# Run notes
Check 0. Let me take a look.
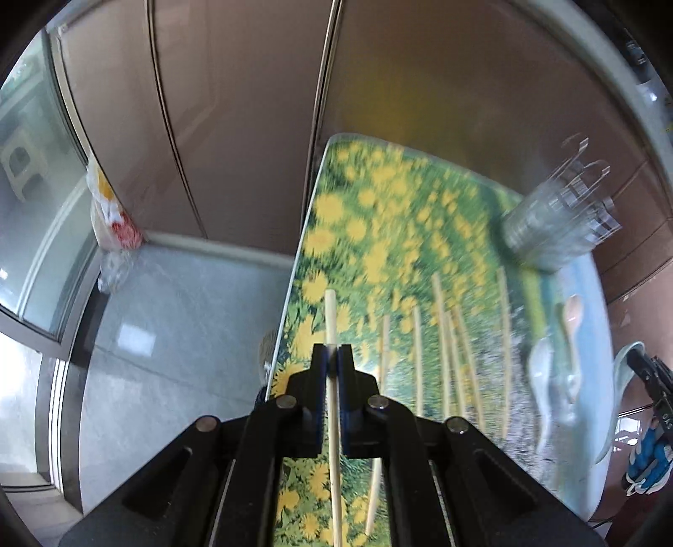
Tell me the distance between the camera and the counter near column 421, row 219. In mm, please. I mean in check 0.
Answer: 277 millimeters
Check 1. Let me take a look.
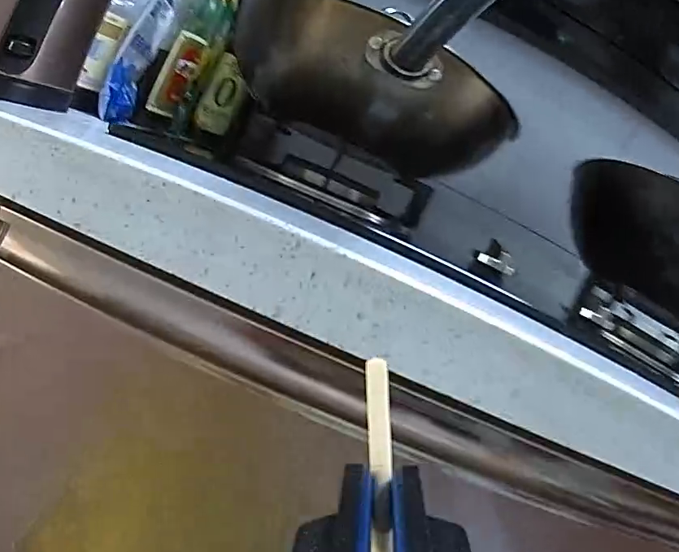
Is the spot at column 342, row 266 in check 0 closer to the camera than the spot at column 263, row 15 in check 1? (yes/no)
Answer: Yes
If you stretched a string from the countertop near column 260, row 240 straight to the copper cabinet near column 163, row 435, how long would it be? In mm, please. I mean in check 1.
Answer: 126 millimeters
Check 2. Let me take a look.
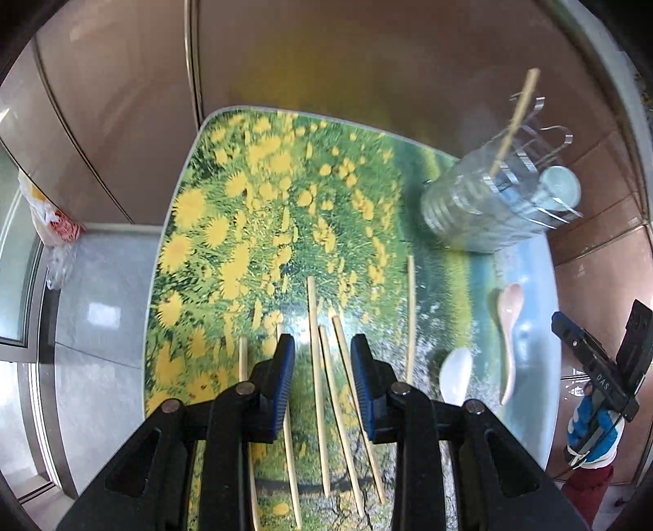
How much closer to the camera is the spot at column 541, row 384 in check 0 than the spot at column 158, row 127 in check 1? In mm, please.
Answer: 372 millimeters
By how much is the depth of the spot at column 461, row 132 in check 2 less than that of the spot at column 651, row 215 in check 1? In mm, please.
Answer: 163 millimeters
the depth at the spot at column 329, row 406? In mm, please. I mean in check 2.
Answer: 181 millimeters
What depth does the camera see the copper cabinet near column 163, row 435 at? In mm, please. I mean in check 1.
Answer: 260 millimeters
